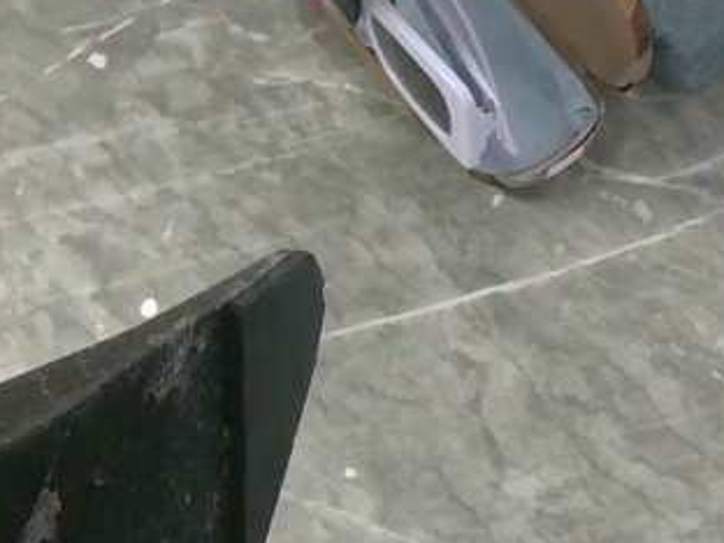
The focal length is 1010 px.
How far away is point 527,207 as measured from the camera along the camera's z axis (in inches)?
14.67

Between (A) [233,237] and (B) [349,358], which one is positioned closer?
(B) [349,358]

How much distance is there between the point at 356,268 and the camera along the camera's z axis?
0.382m

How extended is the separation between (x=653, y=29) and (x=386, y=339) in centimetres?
14.7

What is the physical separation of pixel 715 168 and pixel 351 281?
0.141 meters

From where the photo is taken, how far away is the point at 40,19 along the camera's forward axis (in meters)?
0.453

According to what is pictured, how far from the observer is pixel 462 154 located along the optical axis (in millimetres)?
351

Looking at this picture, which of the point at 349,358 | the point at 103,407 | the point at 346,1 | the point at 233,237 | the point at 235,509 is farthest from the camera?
the point at 233,237

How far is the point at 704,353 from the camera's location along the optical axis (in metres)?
0.339

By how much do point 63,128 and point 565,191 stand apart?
0.201 metres

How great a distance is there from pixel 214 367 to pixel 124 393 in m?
0.018

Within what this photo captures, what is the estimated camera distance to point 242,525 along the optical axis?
129 mm

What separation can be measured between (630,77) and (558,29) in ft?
0.114

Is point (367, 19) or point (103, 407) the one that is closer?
point (103, 407)

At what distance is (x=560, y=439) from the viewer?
343 mm

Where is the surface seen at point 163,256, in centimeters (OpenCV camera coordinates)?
(-7.0, -0.7, 40.2)

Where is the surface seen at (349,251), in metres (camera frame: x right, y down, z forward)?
(-0.003, -0.008, 0.384)

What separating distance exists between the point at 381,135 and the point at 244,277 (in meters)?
0.265

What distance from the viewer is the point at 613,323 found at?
0.351 m

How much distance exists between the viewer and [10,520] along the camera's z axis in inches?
3.24

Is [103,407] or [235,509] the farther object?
[235,509]

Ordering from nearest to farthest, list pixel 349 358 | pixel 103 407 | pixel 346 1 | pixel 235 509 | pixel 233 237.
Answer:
pixel 103 407 → pixel 235 509 → pixel 346 1 → pixel 349 358 → pixel 233 237

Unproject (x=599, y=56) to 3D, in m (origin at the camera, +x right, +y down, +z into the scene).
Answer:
(0.084, -0.076, 0.347)
